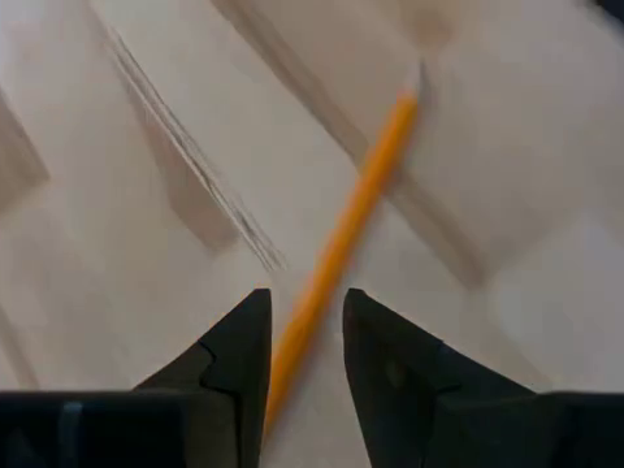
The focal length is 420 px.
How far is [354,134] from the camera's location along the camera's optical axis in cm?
14.3

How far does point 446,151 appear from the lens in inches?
5.48

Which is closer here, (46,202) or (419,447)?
(419,447)

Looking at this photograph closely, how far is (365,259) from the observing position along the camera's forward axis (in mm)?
132

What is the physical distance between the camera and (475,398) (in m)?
0.058

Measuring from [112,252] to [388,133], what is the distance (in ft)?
0.334

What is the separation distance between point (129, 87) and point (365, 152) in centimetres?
9.4

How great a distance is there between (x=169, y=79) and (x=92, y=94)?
0.032m

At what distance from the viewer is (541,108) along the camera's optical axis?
5.53 inches

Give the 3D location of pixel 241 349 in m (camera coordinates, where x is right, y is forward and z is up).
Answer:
(-0.012, 0.070, -0.019)

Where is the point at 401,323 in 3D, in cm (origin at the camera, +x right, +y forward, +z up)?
(1.7, 8.5, -1.8)

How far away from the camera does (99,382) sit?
128 mm

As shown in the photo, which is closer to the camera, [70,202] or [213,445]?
[213,445]

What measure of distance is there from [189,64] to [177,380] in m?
0.133

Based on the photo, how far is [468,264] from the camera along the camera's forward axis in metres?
0.129

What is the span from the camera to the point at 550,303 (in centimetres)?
12.5

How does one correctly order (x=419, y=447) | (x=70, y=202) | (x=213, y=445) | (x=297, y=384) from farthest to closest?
1. (x=70, y=202)
2. (x=297, y=384)
3. (x=419, y=447)
4. (x=213, y=445)
